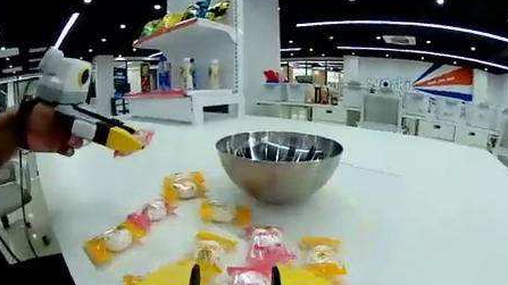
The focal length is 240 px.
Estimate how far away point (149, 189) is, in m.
0.421
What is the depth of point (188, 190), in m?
0.384
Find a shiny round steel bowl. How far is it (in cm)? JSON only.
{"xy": [281, 167], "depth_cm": 28.6}
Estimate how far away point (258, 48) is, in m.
3.168
